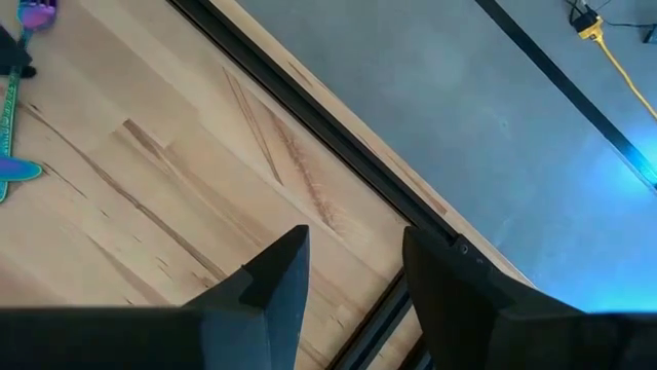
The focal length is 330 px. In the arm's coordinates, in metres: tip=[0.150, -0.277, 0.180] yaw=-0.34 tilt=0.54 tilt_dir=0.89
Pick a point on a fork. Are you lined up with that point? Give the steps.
Fork: at (37, 20)
Where the gripper would land: (297, 235)
Offset right in the picture ≈ -0.213 m
Offset up in the picture ≈ 0.171 m
Picture right, in the arm's axes = (cos(yaw), sin(yaw)) = (cos(-0.34), sin(-0.34)) = (0.943, -0.333)
Picture up, in the arm's axes = (-sin(yaw), cos(yaw)) = (0.333, 0.943)
Move = offset right · picture right + offset up · picture up = -0.213 · (0.943, -0.333) + 0.171 · (0.333, 0.943) = (-0.144, 0.232) m
Target = tip + move = (0.150, -0.277) + (-0.144, 0.232) = (0.006, -0.045) m
Distance to move = √((-0.144)² + 0.232²) = 0.273 m
Lined up (within 0.02 m)? 0.273 ≥ 0.02, so no
